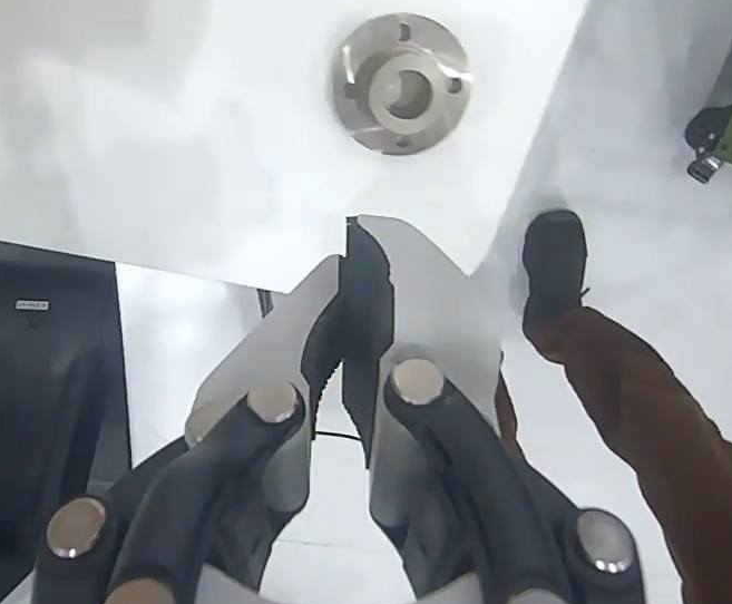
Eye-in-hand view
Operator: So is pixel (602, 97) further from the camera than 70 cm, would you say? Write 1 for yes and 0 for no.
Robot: 1
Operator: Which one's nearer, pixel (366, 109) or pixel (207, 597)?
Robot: pixel (207, 597)
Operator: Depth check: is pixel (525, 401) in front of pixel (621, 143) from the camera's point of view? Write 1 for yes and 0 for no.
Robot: 0
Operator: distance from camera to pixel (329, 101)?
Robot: ~22.1 cm
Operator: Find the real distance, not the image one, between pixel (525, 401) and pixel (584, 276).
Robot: ~30.9 cm
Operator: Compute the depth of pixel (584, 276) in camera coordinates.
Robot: ~102.3 cm
